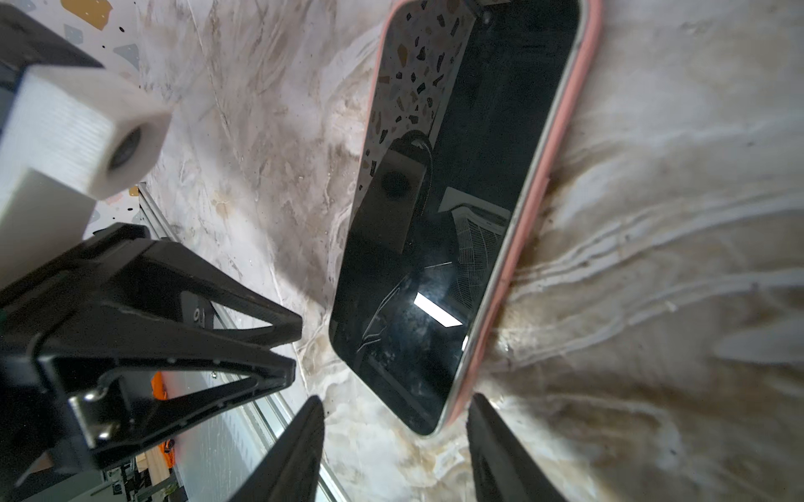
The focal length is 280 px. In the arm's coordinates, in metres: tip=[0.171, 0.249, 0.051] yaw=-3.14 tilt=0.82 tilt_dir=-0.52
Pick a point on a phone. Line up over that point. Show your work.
Phone: pixel (481, 70)
Where the gripper would land: (423, 388)
Gap right in the image ≈ 0.020 m
Gap up in the image ≈ 0.101 m
Image right, in the arm's axes = (cos(yaw), sin(yaw)) = (cos(-3.14), sin(-3.14)) = (-1.000, -0.002)
Image up, in the arm's axes = (-sin(yaw), cos(yaw)) = (0.002, -1.000)
Move = gap right * image right + gap up * image up = 0.020 * (-1.000, -0.002) + 0.101 * (0.002, -1.000) = (-0.020, -0.101) m
Target = tip + move = (0.171, 0.249) + (-0.020, -0.101) = (0.151, 0.148) m
Length of the move = sqrt((-0.020)^2 + (-0.101)^2) = 0.103 m
Lined up before moving (within 0.02 m)? 0.103 >= 0.02, so no
